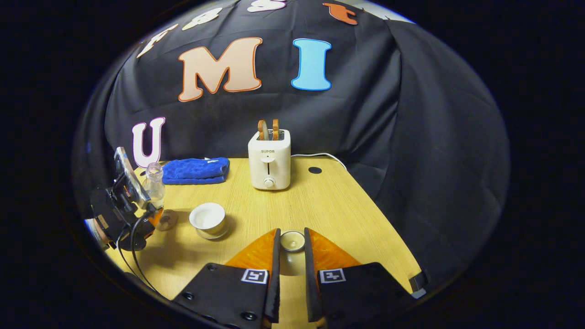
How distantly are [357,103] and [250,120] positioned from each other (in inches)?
19.11

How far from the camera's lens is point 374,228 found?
1.014ft

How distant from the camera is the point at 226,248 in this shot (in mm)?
255

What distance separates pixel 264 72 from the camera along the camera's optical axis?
0.485m

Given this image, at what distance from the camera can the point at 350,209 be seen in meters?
0.384

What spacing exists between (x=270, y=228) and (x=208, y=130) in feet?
1.905

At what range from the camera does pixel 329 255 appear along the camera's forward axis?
9.2 cm

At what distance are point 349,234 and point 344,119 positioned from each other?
0.525 m

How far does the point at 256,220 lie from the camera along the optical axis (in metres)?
0.349

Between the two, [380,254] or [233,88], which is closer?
[380,254]

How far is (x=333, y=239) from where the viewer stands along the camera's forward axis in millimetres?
292

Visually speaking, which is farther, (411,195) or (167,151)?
(167,151)

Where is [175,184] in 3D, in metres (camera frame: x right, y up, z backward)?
(-0.474, -0.070, -0.451)

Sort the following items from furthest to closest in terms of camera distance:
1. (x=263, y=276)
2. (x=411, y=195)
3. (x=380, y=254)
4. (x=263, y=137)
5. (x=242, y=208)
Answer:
(x=411, y=195), (x=263, y=137), (x=242, y=208), (x=380, y=254), (x=263, y=276)

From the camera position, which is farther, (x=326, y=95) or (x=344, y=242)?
(x=326, y=95)

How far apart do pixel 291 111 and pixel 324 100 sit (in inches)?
6.14

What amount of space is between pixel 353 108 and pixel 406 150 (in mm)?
340

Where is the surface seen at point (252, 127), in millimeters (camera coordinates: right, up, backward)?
(-183, 215, -626)

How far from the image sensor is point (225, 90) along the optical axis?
1.650 ft

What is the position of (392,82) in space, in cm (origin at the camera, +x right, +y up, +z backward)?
(49.4, 48.9, -48.0)

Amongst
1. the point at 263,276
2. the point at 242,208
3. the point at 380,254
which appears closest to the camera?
the point at 263,276

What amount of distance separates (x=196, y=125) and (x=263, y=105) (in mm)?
350

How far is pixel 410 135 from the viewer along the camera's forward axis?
50.6 cm
